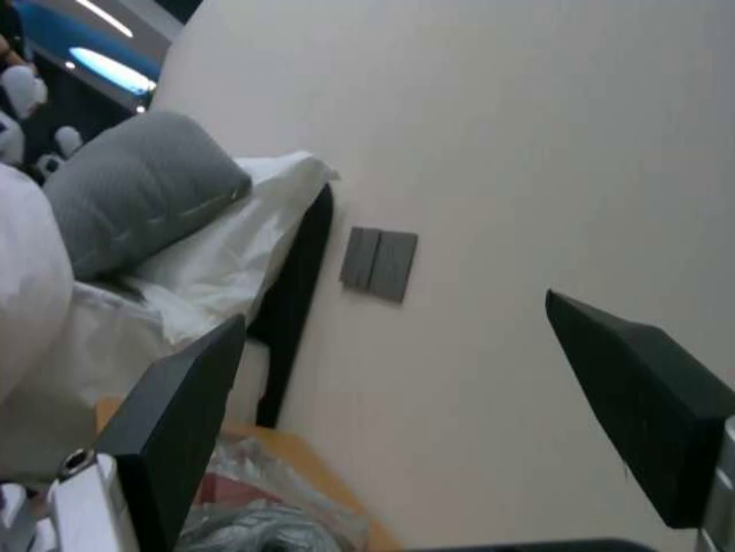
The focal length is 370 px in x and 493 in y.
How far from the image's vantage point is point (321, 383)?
2.475 ft

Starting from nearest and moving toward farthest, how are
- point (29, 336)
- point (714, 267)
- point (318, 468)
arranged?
point (714, 267), point (29, 336), point (318, 468)

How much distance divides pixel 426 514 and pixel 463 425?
0.358 ft

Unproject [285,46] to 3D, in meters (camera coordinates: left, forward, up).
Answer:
(0.288, 1.296, 0.611)

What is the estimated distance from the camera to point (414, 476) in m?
0.546

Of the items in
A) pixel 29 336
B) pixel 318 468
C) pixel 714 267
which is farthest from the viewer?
pixel 318 468

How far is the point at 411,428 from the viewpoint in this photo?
1.870 ft

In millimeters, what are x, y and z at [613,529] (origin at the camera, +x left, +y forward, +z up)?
(-246, 368, -188)

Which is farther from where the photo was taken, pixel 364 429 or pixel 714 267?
pixel 364 429

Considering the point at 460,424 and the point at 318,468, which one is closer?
the point at 460,424

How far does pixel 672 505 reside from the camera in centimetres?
8.0

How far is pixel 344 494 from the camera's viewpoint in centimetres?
59.6

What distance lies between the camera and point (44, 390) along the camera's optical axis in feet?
1.760

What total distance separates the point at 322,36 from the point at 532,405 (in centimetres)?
97.6

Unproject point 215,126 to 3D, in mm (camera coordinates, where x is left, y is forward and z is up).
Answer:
(710, 1720, 533)

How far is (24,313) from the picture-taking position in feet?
1.521

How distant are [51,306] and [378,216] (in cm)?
52.9

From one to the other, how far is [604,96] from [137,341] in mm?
746

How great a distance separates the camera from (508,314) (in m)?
0.492

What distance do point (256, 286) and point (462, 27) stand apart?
0.540m

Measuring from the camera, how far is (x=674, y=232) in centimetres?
37.8

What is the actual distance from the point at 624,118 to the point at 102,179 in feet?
2.726

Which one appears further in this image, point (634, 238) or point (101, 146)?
point (101, 146)
